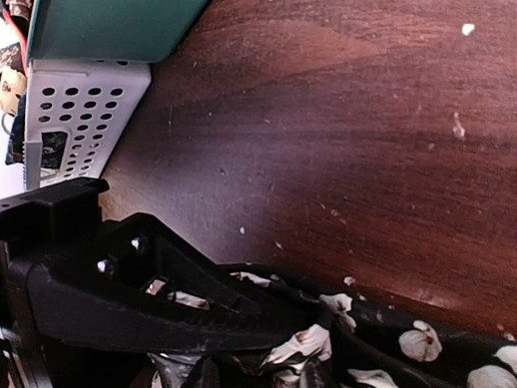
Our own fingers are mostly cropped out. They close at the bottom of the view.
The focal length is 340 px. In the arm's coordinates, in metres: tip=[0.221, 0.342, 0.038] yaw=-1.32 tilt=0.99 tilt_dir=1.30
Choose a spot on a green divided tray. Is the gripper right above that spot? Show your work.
Green divided tray: at (105, 6)
Spot straight below the gripper: (276, 366)
Error right in the picture ≈ -0.065 m
Error up in the picture ≈ 0.141 m
Picture right, in the arm's axes = (cos(yaw), sin(yaw)) = (cos(-1.32), sin(-1.32)) = (0.248, -0.969)
Picture up, in the arm's axes = (-sin(yaw), cos(yaw)) = (0.969, 0.248)
Move = error right × picture right + error up × picture up = -0.065 × (0.248, -0.969) + 0.141 × (0.969, 0.248) = (0.121, 0.098) m
Goal = tip + move = (0.221, 0.342) + (0.121, 0.098) = (0.342, 0.440) m
Length of the move = √(0.121² + 0.098²) = 0.156 m
Lined up (within 0.02 m)? 0.156 ≥ 0.02, so no
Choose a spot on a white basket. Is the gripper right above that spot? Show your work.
White basket: at (85, 99)
Spot straight below the gripper: (276, 366)
Error right in the picture ≈ -0.150 m
Error up in the picture ≈ 0.120 m
Picture right, in the arm's axes = (cos(yaw), sin(yaw)) = (cos(-1.32), sin(-1.32)) = (0.248, -0.969)
Picture up, in the arm's axes = (-sin(yaw), cos(yaw)) = (0.969, 0.248)
Move = error right × picture right + error up × picture up = -0.150 × (0.248, -0.969) + 0.120 × (0.969, 0.248) = (0.079, 0.175) m
Goal = tip + move = (0.221, 0.342) + (0.079, 0.175) = (0.300, 0.517) m
Length of the move = √(0.079² + 0.175²) = 0.192 m
Lined up (within 0.02 m)? 0.192 ≥ 0.02, so no
